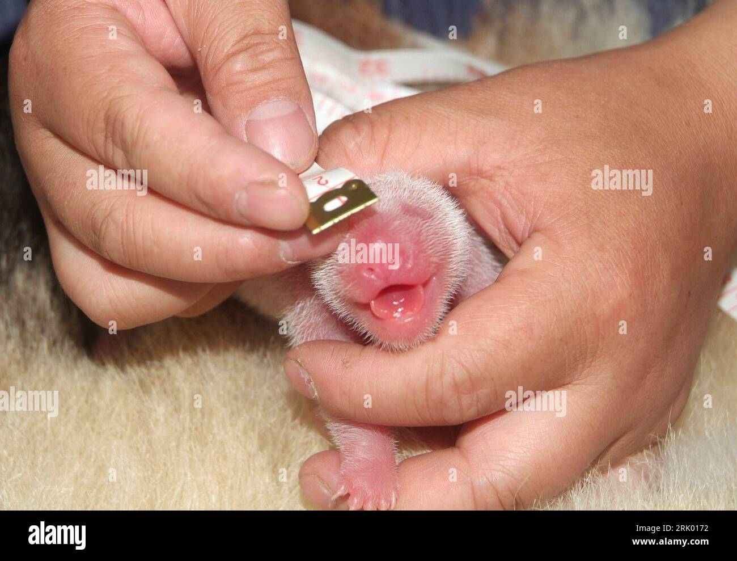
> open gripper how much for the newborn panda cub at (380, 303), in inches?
~1.7 in
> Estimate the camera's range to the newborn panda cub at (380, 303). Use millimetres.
~239 mm
